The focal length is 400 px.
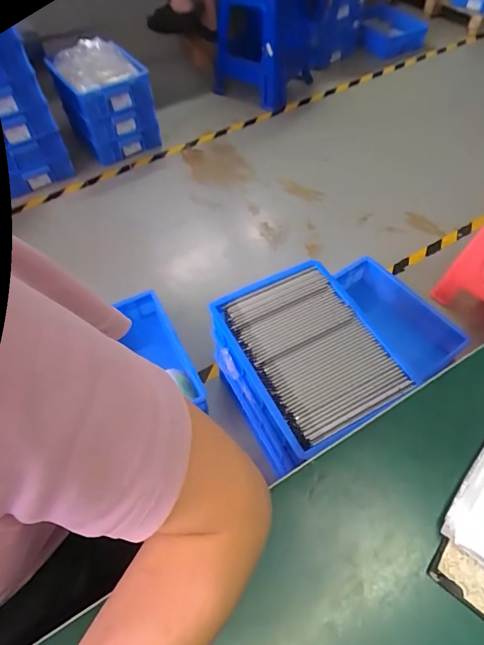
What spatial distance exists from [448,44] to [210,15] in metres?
1.172

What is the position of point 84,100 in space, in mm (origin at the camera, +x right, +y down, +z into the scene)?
(-488, -690, 1240)

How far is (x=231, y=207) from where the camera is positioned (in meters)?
1.393

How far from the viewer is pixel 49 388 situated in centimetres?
15.6

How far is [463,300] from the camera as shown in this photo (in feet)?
4.035

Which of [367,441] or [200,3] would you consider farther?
[200,3]

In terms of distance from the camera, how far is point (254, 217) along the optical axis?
1.389 metres

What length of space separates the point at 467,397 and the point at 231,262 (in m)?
1.058

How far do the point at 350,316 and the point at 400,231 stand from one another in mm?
660

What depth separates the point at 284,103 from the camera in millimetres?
1482

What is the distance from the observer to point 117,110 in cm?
128.5

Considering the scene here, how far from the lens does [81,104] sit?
125.6cm

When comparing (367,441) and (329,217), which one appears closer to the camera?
(367,441)

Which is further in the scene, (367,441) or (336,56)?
(336,56)

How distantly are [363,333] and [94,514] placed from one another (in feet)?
2.503

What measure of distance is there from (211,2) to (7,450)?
60.74 inches

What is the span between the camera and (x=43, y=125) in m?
1.184

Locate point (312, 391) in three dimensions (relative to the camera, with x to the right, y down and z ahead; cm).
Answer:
(14.3, 13.9, 80.9)

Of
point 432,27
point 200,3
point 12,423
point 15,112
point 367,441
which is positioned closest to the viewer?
point 12,423

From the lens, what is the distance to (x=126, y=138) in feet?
4.535

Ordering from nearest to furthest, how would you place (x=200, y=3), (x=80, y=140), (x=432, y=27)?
(x=200, y=3) < (x=80, y=140) < (x=432, y=27)

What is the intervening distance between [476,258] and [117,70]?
118.8cm

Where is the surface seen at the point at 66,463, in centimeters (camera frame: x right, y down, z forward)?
(-7.4, 5.9, 16.7)
